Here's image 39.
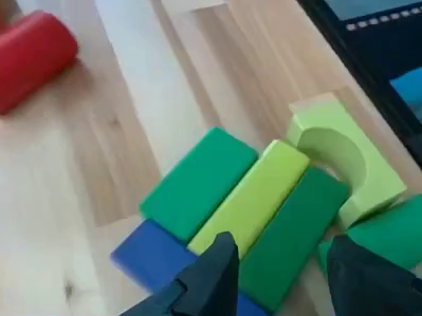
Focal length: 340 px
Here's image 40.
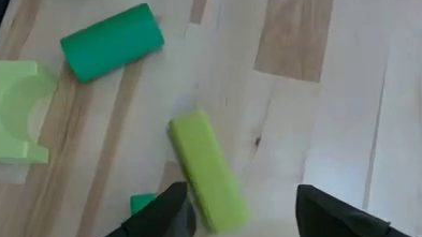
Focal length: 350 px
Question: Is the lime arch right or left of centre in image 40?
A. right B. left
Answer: B

